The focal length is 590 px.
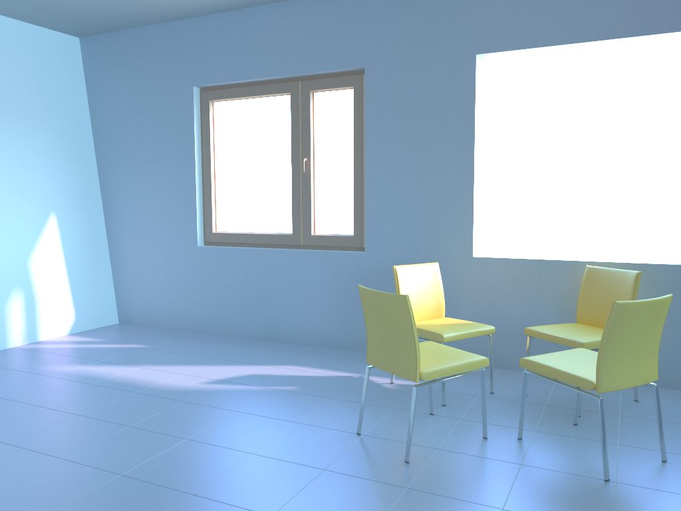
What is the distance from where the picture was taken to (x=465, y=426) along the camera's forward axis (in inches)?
111

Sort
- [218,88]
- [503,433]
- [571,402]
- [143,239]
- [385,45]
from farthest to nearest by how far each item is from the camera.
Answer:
[143,239] > [218,88] > [385,45] > [571,402] > [503,433]

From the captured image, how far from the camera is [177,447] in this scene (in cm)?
260

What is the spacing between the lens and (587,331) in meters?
3.17

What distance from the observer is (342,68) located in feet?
13.4

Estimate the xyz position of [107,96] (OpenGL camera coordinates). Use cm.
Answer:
(-200, 137, -506)

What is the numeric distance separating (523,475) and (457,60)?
8.28ft

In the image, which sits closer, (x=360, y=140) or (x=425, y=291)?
(x=425, y=291)

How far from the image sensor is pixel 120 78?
16.3ft

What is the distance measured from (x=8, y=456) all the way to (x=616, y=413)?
285 cm

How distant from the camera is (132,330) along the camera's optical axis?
16.2 ft

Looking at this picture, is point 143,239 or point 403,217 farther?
point 143,239

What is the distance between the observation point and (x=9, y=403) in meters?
3.17

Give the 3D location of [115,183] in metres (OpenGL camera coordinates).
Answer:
(-1.95, 0.63, -5.11)

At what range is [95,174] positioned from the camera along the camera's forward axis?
5.16 m

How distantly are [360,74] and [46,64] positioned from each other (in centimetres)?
268

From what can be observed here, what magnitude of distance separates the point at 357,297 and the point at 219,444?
1769 millimetres

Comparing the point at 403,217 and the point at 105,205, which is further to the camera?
the point at 105,205

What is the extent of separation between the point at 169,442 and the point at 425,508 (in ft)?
3.99

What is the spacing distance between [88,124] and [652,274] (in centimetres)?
454

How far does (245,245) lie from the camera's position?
183 inches

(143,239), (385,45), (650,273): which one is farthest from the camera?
(143,239)

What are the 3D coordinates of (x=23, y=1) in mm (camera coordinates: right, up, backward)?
(-2261, 1810, -4208)
